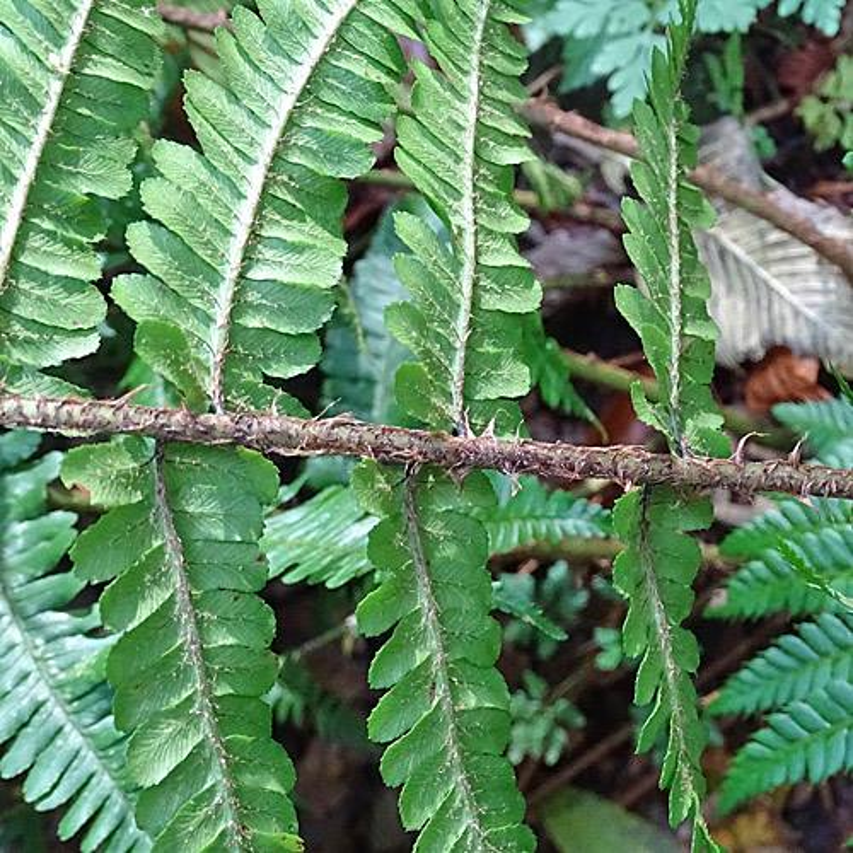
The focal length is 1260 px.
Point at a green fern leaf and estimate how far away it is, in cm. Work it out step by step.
Location: (664, 637)
Opposite edges: (650, 490), (695, 848)
Apparent size = √((695 − 650)² + (848 − 490)²) = 361 px
True size ≈ 6.2 cm
Distance from the camera = focal length × true size / apparent size = 1260 × 6.2 / 361 = 21.6 cm
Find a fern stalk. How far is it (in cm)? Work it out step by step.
Location: (198, 661)
Opposite edges: (157, 442), (239, 848)
Apparent size = √((239 − 157)² + (848 − 442)²) = 414 px
True size ≈ 6.9 cm
Distance from the camera = focal length × true size / apparent size = 1260 × 6.9 / 414 = 21.0 cm
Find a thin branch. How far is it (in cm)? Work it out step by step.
Location: (654, 393)
Opposite edges: (563, 353), (789, 441)
Apparent size = √((789 − 563)² + (441 − 353)²) = 243 px
True size ≈ 6.3 cm
Distance from the camera = focal length × true size / apparent size = 1260 × 6.3 / 243 = 32.7 cm
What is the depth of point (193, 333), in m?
0.214
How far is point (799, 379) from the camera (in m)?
0.334
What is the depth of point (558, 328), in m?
0.353
